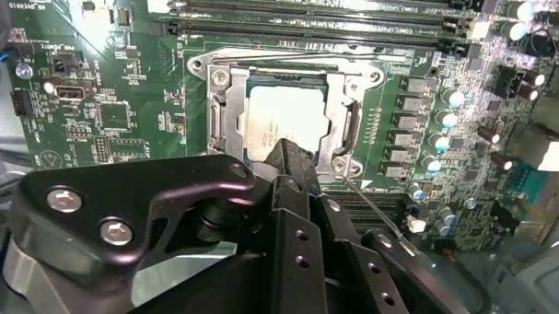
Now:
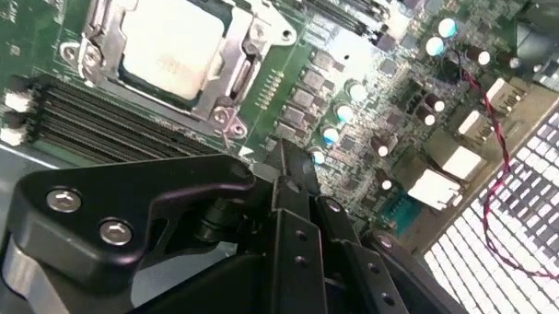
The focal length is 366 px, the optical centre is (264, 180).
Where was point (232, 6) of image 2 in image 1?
[324, 75]
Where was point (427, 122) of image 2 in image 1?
[532, 98]
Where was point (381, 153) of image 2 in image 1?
[494, 140]
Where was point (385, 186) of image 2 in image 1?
[507, 167]
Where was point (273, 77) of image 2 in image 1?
[373, 115]
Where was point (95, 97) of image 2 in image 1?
hidden
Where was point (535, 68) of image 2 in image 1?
out of view
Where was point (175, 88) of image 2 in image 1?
hidden
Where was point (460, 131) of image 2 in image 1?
out of view
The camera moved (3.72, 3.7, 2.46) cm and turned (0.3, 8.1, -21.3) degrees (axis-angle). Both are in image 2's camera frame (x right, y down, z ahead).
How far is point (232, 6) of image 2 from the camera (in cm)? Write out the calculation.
In image 1: (324, 75)
Lens distortion: small
Corrected for the turn = (324, 75) rotated by (-0.3, -8.1, 21.3) degrees = (306, 98)
Parallax in y = 98 - 6 = 92 px
Pixels from centre = 98 - 180 = -82 px
Depth = (focal length * move down - pixels from centre * move ahead) / parallax = (366 * 3.7 - (-82) * 2.46) / 92 = (1354.2 - (-201.72)) / 92 = 1555.92 / 92 = 16.9 cm
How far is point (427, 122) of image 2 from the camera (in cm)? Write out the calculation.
In image 1: (532, 98)
Lens distortion: small
Corrected for the turn = (532, 98) rotated by (-0.3, -8.1, 21.3) degrees = (470, 192)
Parallax in y = 192 - 122 = 70 px
Pixels from centre = 192 - 180 = 12 px
Depth = (focal length * move down - pixels from centre * move ahead) / parallax = (366 * 3.7 - 12 * 2.46) / 70 = (1354.2 - 29.52) / 70 = 1324.68 / 70 = 18.9 cm
